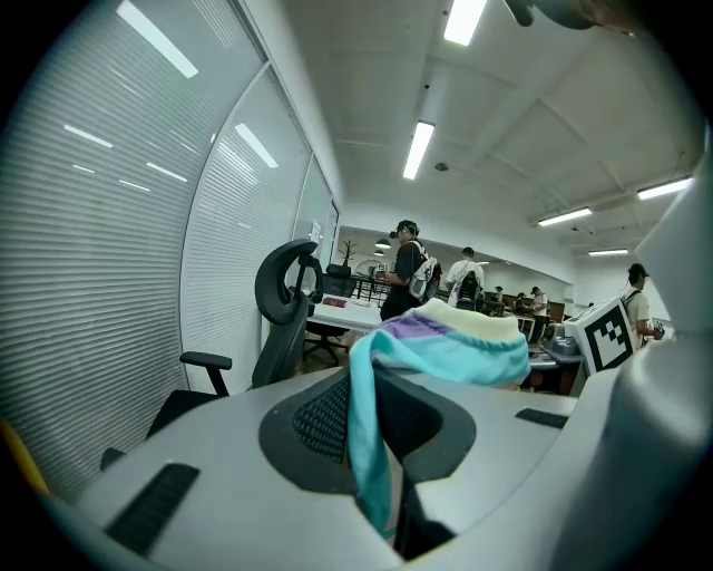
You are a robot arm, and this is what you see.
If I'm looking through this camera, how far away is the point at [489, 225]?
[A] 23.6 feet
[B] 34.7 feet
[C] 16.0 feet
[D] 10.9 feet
[D] 10.9 feet
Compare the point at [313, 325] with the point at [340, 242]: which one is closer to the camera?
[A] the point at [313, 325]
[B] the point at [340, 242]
[A] the point at [313, 325]
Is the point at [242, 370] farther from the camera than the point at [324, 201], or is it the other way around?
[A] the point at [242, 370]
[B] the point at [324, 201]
[B] the point at [324, 201]
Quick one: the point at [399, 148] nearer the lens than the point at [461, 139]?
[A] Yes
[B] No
[B] No
